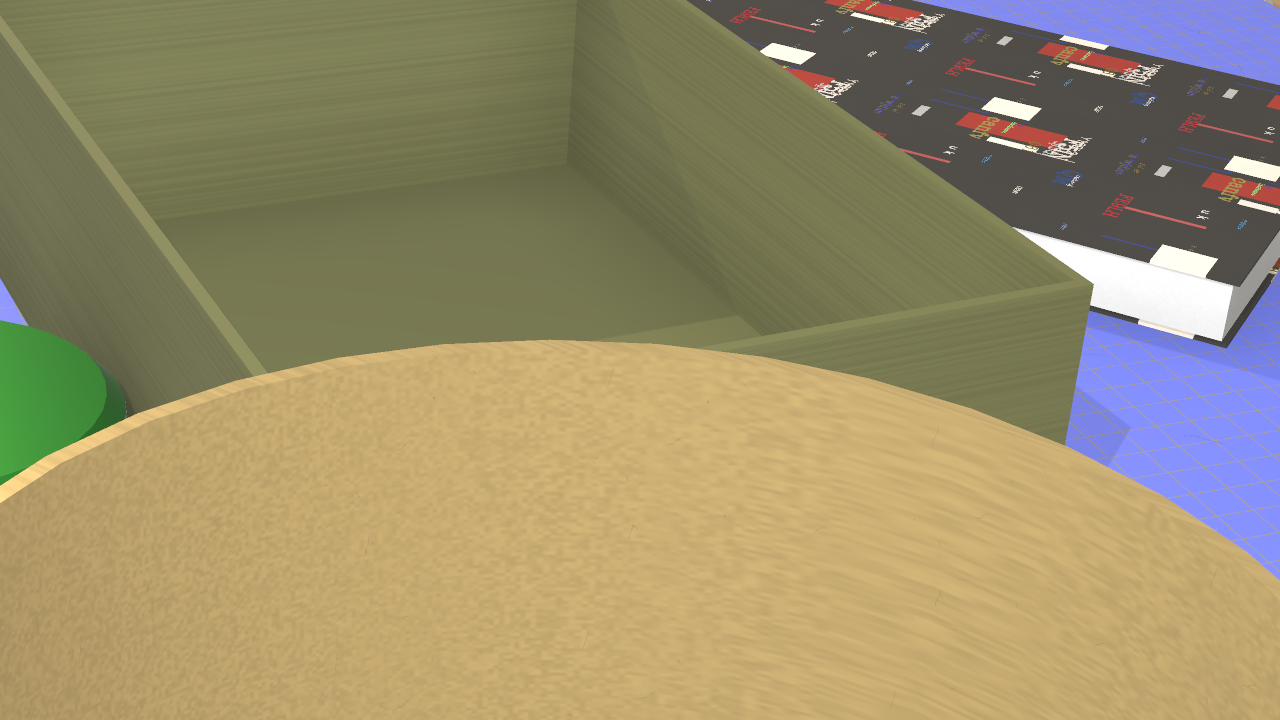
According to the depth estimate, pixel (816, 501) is 388 mm from the camera.
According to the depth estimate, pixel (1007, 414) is 513 mm from the camera.
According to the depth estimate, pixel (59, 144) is 554 mm from the camera.
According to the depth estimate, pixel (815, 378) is 379 mm from the camera.
